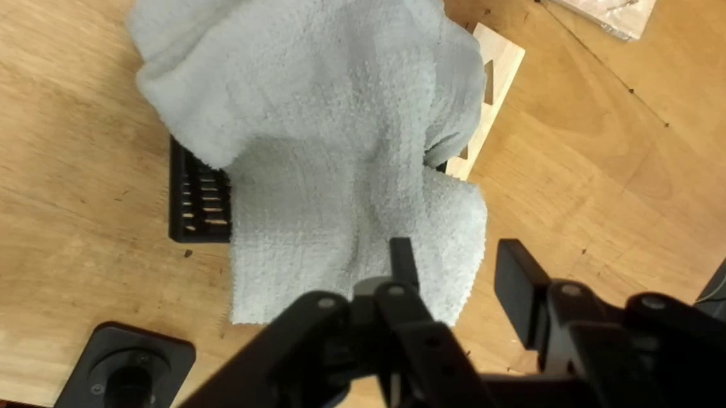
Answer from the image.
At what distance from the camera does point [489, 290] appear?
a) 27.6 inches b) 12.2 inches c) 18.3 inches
c
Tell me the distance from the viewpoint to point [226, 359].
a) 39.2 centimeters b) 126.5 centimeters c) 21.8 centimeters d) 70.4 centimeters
a
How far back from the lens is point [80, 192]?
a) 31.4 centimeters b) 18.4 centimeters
a
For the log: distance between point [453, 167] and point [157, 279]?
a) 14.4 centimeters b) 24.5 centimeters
b
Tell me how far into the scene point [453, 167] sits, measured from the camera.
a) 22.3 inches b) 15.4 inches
b
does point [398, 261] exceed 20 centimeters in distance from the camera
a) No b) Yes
a
